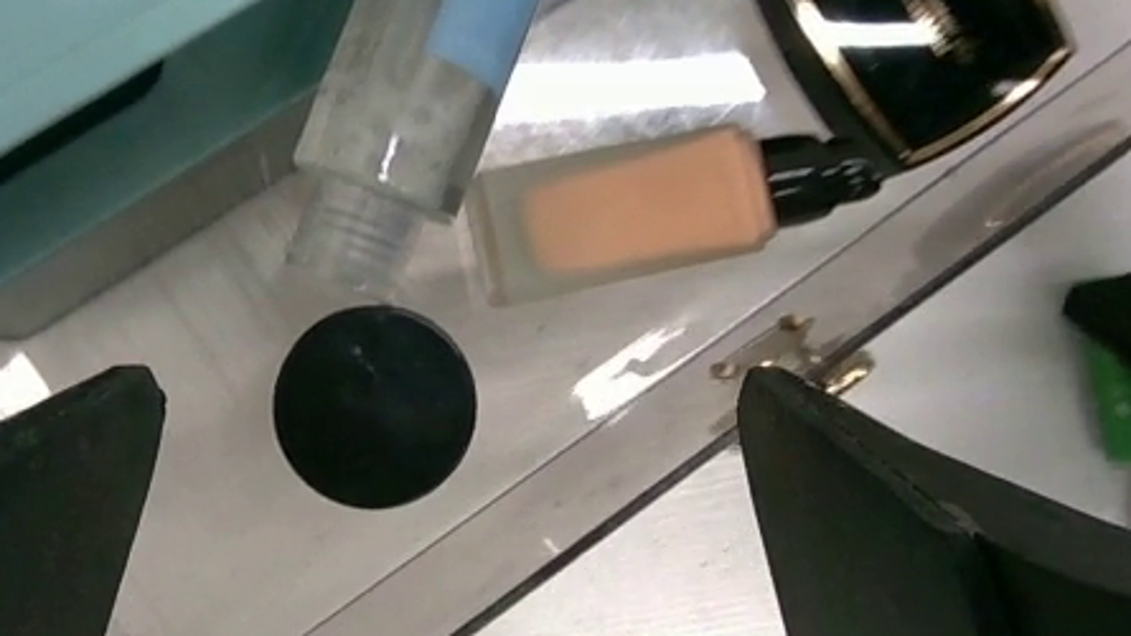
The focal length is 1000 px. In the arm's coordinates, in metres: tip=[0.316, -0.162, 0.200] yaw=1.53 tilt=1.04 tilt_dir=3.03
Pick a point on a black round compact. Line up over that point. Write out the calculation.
Black round compact: at (374, 405)
Spot straight below the gripper: (435, 400)
Gap right in the image: about -0.013 m
Gap up in the image: about -0.001 m
Image right, in the arm's axes = (cos(yaw), sin(yaw)) = (cos(1.53), sin(1.53)) = (0.041, 0.999)
Image up, in the arm's axes = (-sin(yaw), cos(yaw)) = (-0.999, 0.041)
Move = gap right * image right + gap up * image up = -0.013 * (0.041, 0.999) + (-0.001) * (-0.999, 0.041) = (0.000, -0.013) m
New position = tip + move = (0.316, -0.162) + (0.000, -0.013) = (0.316, -0.175) m
Length of the move = sqrt(0.000^2 + (-0.013)^2) = 0.013 m
Lined up before the move (within 0.02 m)? 0.013 < 0.02, so yes
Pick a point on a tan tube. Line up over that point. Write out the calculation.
Tan tube: at (636, 214)
Spot straight below the gripper: (435, 400)
Gap right in the image: about 0.047 m
Gap up in the image: about 0.044 m
Image right, in the arm's axes = (cos(yaw), sin(yaw)) = (cos(1.53), sin(1.53)) = (0.041, 0.999)
Image up, in the arm's axes = (-sin(yaw), cos(yaw)) = (-0.999, 0.041)
Move = gap right * image right + gap up * image up = 0.047 * (0.041, 0.999) + 0.044 * (-0.999, 0.041) = (-0.042, 0.049) m
New position = tip + move = (0.316, -0.162) + (-0.042, 0.049) = (0.274, -0.113) m
Length of the move = sqrt((-0.042)^2 + 0.049^2) = 0.065 m
Lined up before the move (within 0.02 m)? 0.065 >= 0.02, so no
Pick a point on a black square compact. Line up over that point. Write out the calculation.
Black square compact: at (916, 8)
Spot straight below the gripper: (435, 400)
Gap right in the image: about 0.124 m
Gap up in the image: about 0.101 m
Image right, in the arm's axes = (cos(yaw), sin(yaw)) = (cos(1.53), sin(1.53)) = (0.041, 0.999)
Image up, in the arm's axes = (-sin(yaw), cos(yaw)) = (-0.999, 0.041)
Move = gap right * image right + gap up * image up = 0.124 * (0.041, 0.999) + 0.101 * (-0.999, 0.041) = (-0.096, 0.128) m
New position = tip + move = (0.316, -0.162) + (-0.096, 0.128) = (0.220, -0.034) m
Length of the move = sqrt((-0.096)^2 + 0.128^2) = 0.160 m
Lined up before the move (within 0.02 m)? 0.160 >= 0.02, so no
